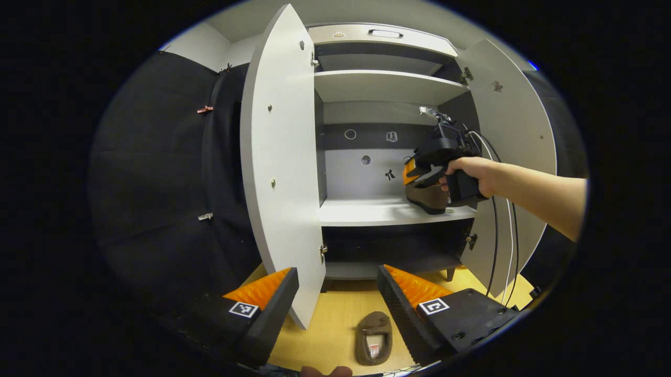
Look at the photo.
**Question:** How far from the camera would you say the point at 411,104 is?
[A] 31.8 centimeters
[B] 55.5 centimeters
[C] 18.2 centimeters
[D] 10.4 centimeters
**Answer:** [B]

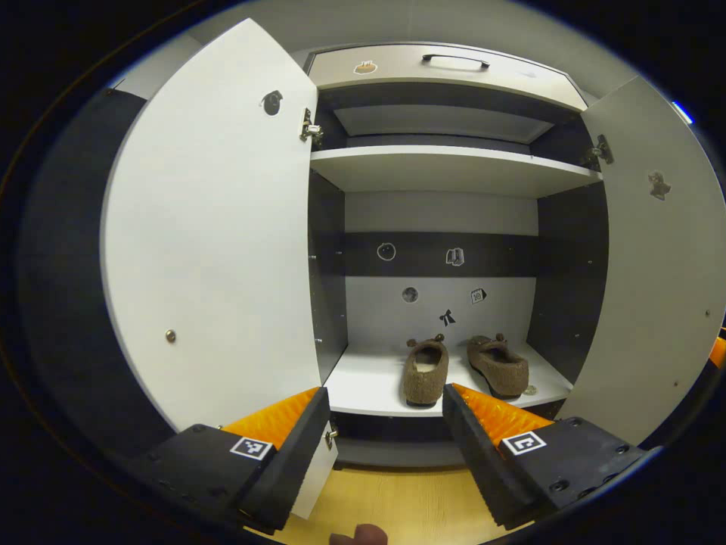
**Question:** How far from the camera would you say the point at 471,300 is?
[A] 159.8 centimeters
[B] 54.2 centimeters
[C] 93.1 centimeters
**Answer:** [B]

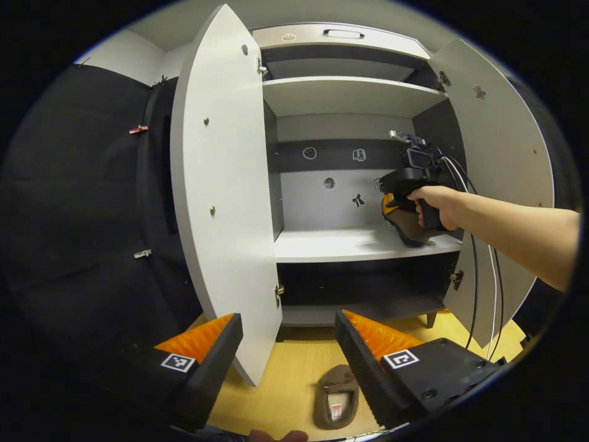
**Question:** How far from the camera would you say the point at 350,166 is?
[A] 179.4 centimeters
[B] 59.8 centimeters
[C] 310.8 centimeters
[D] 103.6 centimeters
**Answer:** [B]

